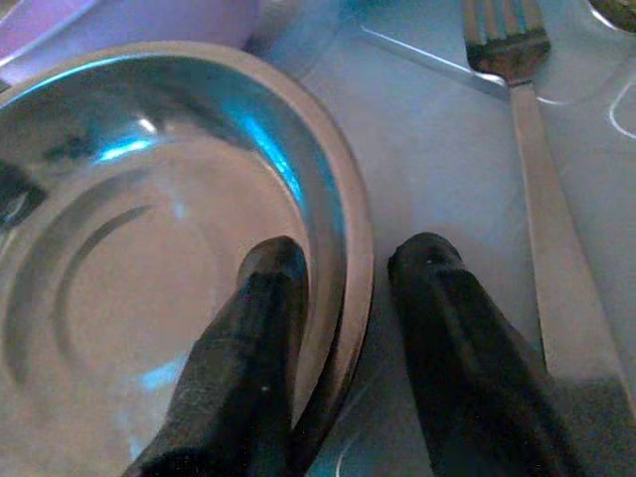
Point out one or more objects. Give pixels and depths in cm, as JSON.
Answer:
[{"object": "fork", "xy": [528, 149], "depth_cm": 10.1}]

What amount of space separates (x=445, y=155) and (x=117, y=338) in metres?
0.11

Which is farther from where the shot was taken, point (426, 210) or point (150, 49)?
point (150, 49)

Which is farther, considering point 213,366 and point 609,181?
point 609,181

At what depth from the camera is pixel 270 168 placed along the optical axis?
0.426 feet

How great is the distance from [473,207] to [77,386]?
0.415 feet

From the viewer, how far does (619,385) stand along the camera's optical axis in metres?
0.08

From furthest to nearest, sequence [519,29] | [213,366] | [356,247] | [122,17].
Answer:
[122,17] → [519,29] → [356,247] → [213,366]

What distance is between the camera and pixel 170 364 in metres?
0.11

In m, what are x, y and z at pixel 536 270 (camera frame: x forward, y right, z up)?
(0.086, 0.047, -0.008)

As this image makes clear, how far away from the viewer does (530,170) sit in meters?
0.10

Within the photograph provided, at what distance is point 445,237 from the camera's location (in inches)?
3.97

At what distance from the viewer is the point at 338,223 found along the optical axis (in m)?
0.10

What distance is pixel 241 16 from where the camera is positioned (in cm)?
14.7

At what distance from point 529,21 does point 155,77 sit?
11.8 cm

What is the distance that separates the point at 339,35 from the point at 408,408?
0.14 metres

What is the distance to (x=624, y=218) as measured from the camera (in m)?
0.09

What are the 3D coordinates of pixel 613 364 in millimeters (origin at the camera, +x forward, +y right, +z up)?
(81, 60, -26)
